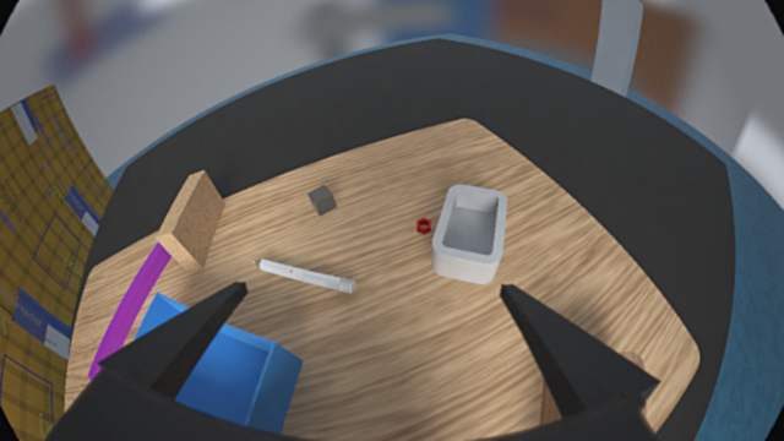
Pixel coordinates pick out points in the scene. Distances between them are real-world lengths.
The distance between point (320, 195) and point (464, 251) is 14.6 centimeters.
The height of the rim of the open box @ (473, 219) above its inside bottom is 2.0 centimeters.
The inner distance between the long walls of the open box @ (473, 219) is 3.6 centimeters.
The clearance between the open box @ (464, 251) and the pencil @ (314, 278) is 6.1 centimeters.
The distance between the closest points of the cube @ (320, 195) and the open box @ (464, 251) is 10.7 centimeters.
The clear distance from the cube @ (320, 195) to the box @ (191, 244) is 12.4 centimeters.
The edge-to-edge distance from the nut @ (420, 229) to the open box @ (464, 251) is 0.9 centimeters.
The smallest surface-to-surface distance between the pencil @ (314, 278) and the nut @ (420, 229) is 7.0 centimeters.
